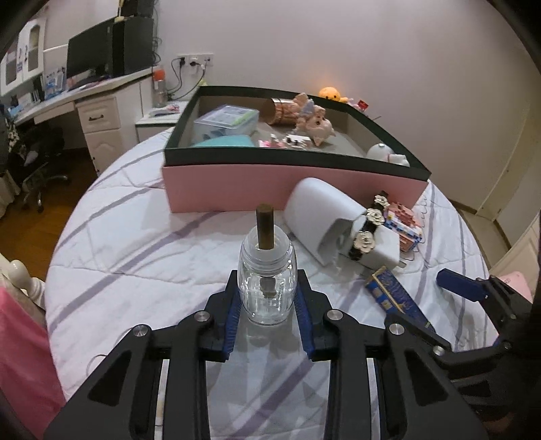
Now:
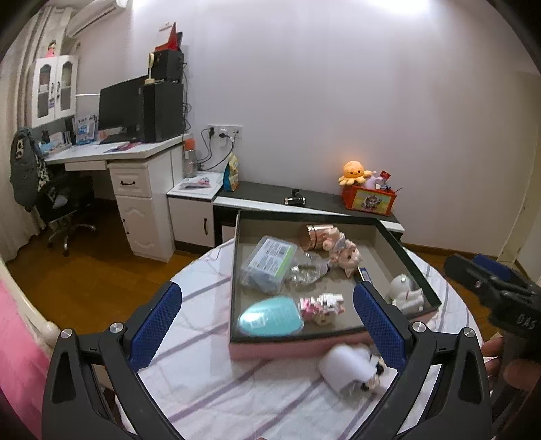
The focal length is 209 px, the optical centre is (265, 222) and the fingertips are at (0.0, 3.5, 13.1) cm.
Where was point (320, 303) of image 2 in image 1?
[283, 141]
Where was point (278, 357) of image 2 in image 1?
[231, 209]
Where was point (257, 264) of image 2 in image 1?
[212, 118]
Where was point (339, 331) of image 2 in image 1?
[310, 153]
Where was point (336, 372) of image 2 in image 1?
[310, 212]
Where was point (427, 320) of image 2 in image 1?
[414, 198]
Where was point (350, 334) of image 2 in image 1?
[325, 167]
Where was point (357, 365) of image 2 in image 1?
[341, 201]
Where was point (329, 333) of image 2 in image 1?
[296, 155]
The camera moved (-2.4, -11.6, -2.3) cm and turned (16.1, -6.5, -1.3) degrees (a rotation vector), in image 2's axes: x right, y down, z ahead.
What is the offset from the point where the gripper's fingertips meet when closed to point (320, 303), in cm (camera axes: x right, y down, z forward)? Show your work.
Match in image 1: (283, 141)
Lens distortion: too large to triangulate
Estimated depth ≈ 22.6 cm
Right of the camera ≈ 6.4 cm
Down from the camera ≈ 9.5 cm
Offset = (right, down, depth) - fingertips = (6.4, 9.5, 22.6) - (0.0, 3.5, 13.1) = (6.4, 6.0, 9.5) cm
Between the fingers? no
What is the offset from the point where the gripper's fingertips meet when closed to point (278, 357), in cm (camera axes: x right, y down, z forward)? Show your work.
Match in image 1: (231, 209)
Lens distortion: too large to triangulate
Estimated depth ≈ 19.4 cm
Right of the camera ≈ 1.4 cm
Down from the camera ≈ 14.8 cm
Offset = (right, down, depth) - fingertips = (1.4, 14.8, 19.4) - (0.0, 3.5, 13.1) = (1.4, 11.3, 6.3) cm
Between the fingers? no
